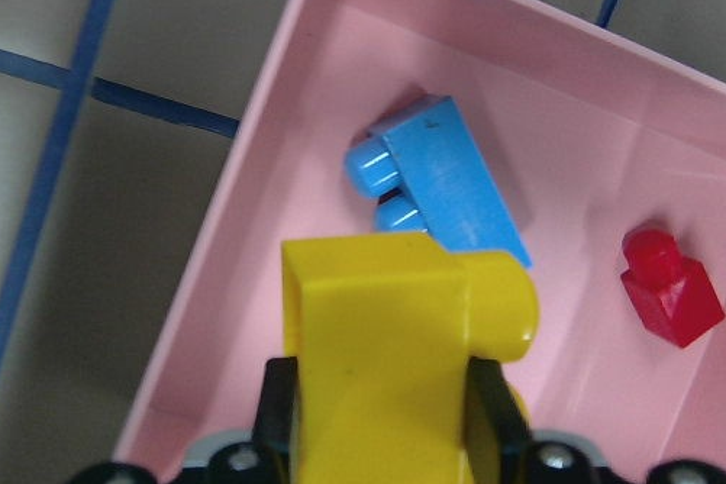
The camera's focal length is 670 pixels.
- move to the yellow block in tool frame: Left: 0.2 cm, up: 2.3 cm, back: 1.0 cm
